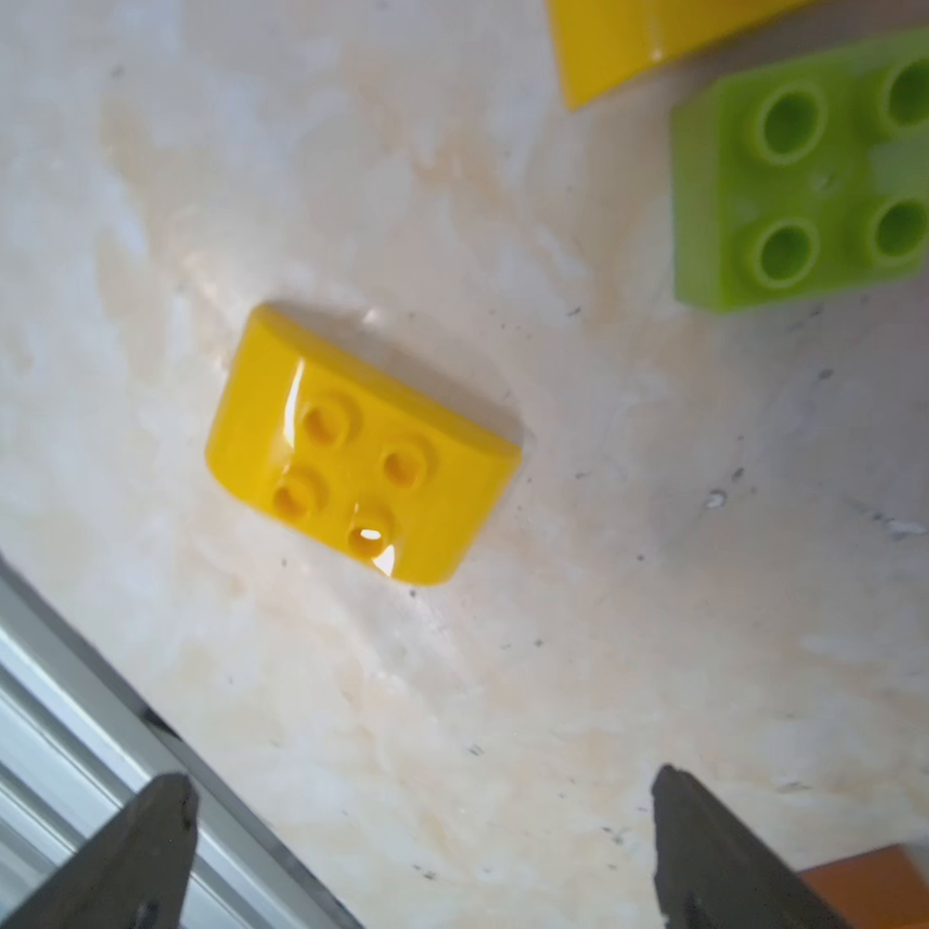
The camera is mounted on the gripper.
Query: If the lime brick located at column 807, row 142 is pushed straight away from the yellow lego brick located at column 347, row 454, which way does the lime brick located at column 807, row 142 slide in the image, right or left?
Result: right
Query: After a horizontal mirror of the image, is the yellow lego brick located at column 347, row 454 found to the left or right of the lime brick located at column 807, row 142?
Result: right
